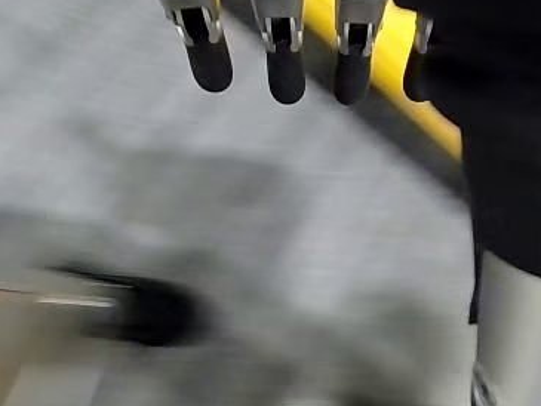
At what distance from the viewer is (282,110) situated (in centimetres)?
56.5

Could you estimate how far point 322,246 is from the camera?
21.14 inches

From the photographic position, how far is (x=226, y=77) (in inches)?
7.11

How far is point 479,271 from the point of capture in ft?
0.235

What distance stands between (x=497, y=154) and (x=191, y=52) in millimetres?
133

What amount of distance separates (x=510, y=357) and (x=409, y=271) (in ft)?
1.663

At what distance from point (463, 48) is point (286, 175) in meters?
0.493

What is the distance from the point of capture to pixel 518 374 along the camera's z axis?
0.214 ft

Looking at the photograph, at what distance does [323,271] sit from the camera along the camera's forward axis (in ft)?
1.743

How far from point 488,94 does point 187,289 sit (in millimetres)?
480

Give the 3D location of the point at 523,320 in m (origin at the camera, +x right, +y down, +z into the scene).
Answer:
(0.038, 0.018, 0.062)

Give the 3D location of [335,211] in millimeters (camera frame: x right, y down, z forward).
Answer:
(82, 10, 549)

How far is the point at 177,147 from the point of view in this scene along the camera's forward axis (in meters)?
0.535

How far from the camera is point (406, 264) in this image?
1.807 ft

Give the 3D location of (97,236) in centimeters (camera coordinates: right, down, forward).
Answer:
(-17.7, 3.5, 50.4)

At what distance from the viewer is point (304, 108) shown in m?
0.570
